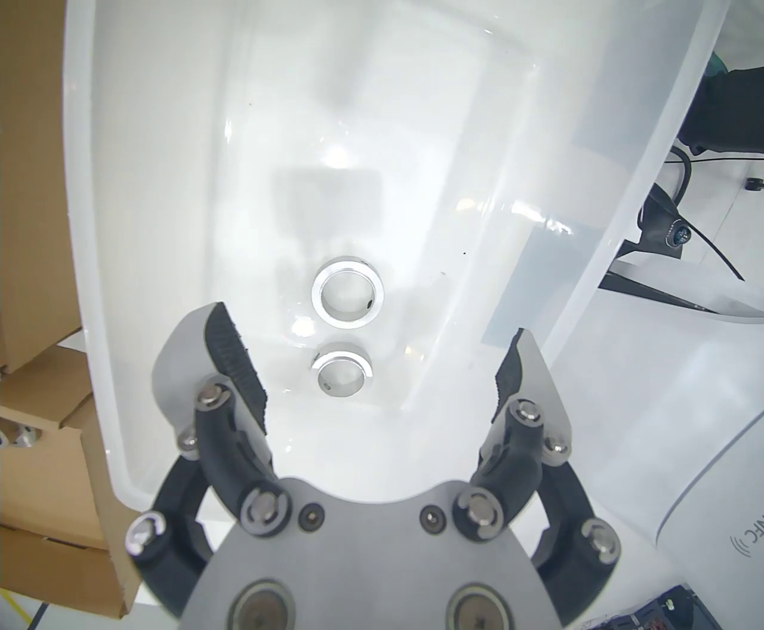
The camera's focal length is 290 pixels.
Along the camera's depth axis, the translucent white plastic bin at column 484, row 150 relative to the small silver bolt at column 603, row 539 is farther.
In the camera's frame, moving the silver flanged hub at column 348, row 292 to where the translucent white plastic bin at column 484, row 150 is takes 0.09 meters right, 0.09 meters up and 0.03 meters back.
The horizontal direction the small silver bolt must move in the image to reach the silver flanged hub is left.
